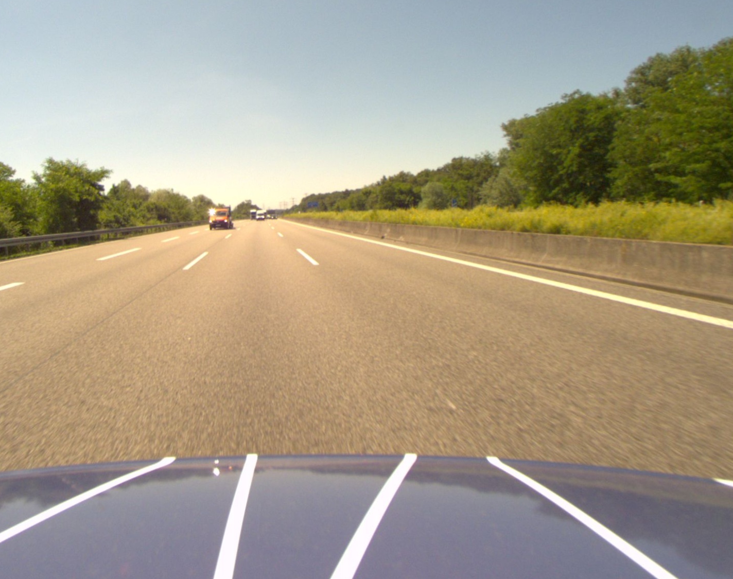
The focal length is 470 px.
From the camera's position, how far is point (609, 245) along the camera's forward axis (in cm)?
1085

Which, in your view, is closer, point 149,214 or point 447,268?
point 447,268

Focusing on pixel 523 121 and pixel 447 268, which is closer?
pixel 447 268

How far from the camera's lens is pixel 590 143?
4964 centimetres

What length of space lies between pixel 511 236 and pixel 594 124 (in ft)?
129

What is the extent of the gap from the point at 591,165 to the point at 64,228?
47.2m

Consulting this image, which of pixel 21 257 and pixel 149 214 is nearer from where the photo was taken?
pixel 21 257

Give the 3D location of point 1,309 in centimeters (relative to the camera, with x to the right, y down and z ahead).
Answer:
(-679, 47, 754)

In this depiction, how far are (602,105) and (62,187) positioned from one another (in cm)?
4694

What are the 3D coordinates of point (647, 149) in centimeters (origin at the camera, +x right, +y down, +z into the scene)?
(2124, -1147, 4232)

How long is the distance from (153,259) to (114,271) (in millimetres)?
3535

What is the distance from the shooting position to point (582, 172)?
4998 centimetres

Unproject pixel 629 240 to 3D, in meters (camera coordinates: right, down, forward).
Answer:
(4.90, -1.08, 10.68)

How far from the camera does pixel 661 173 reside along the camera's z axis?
40.9 m

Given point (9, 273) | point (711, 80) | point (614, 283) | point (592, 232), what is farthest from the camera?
point (711, 80)

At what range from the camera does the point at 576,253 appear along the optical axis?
11801 mm

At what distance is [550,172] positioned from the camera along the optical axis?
177 feet

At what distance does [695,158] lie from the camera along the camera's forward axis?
38.1m

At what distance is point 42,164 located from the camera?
27.8 meters

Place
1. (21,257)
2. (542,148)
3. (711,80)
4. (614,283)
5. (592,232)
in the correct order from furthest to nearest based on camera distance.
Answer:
(542,148) → (711,80) → (21,257) → (592,232) → (614,283)

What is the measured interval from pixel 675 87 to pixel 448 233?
30284 millimetres

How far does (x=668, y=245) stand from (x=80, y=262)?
684 inches

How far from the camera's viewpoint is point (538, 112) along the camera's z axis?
5753cm
